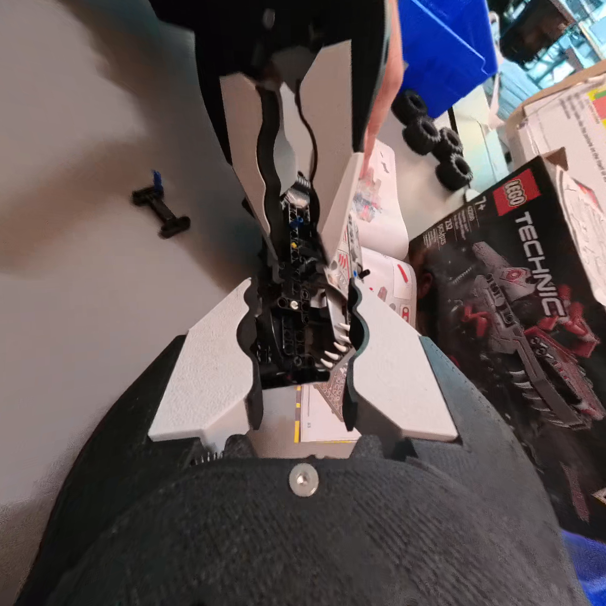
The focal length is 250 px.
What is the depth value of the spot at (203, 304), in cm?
I'd say 19.3 centimeters.
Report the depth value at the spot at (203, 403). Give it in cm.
Close to 6.8 centimeters.
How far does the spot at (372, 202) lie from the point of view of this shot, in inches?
I'd say 11.8 inches.
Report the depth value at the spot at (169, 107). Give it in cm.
Its depth is about 23.6 centimeters.
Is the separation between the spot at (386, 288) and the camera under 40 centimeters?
yep
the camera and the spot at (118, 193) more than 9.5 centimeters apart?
yep
